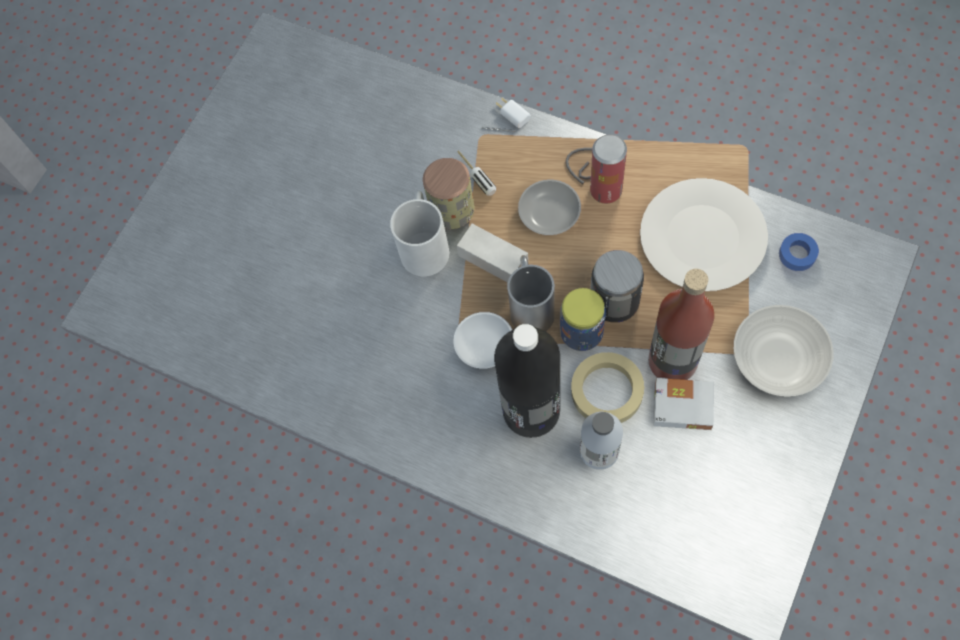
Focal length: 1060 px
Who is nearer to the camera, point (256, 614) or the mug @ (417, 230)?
The closer one is the mug @ (417, 230).
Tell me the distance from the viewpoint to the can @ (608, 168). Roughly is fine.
1.6 m from the camera.
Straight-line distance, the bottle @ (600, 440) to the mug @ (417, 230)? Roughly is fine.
approx 0.5 m
